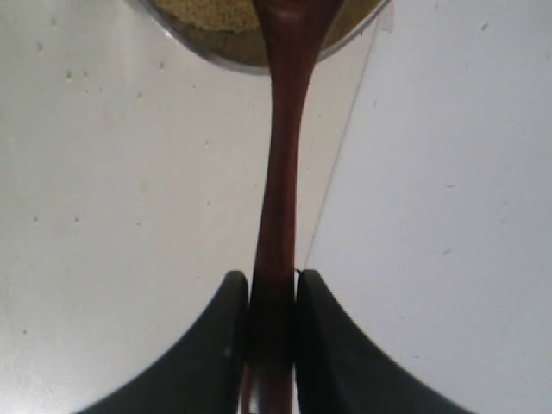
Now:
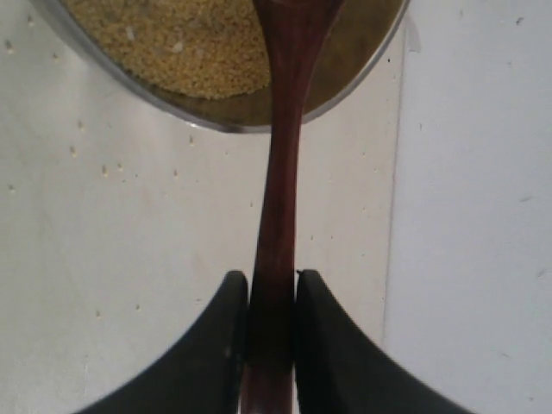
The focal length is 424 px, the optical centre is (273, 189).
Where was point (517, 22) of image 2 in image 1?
[483, 26]
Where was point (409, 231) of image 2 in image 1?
[342, 198]
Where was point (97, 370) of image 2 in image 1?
[24, 274]
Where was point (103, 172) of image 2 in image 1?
[68, 77]
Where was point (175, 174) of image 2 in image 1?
[139, 96]
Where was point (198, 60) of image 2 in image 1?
out of view
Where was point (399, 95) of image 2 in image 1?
[363, 69]
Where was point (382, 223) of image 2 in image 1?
[320, 187]
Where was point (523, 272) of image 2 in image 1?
[430, 250]
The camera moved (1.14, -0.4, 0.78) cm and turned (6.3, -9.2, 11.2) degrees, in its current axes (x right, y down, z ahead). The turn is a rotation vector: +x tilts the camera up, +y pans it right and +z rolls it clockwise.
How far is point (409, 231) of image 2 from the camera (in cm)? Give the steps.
Match in image 1: (342, 198)
Lens distortion: small
With the camera's turn undone = (342, 198) rotated by (-6.3, 9.2, -11.2) degrees = (420, 225)
Shift in x = 420 − 409 = 11 px
Pixels from centre = 420 − 273 = 147 px
Depth = (focal length × move right − pixels from centre × move ahead) ÷ shift = (424 × 1.14 − 147 × 0.78) ÷ 11 = (483.36 − 114.66) ÷ 11 = 368.7 ÷ 11 = 33.5 cm
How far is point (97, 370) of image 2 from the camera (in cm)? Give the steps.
Match in image 1: (24, 274)
Lens distortion: small
With the camera's turn undone = (24, 274) rotated by (-6.3, 9.2, -11.2) degrees = (126, 354)
Shift in x = 126 − 97 = 29 px
Pixels from centre = 126 − 273 = -147 px
Depth = (focal length × move right − pixels from centre × move ahead) ÷ shift = (424 × 1.14 − (-147) × 0.78) ÷ 29 = (483.36 − (-114.66)) ÷ 29 = 598.02 ÷ 29 = 20.6 cm
